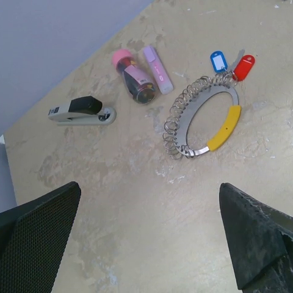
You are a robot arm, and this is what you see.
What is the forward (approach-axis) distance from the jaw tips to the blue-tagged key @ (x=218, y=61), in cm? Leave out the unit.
29.9
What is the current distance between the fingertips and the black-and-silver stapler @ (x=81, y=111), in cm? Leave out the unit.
33.0
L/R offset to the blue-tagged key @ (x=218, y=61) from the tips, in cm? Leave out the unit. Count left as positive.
-10.6
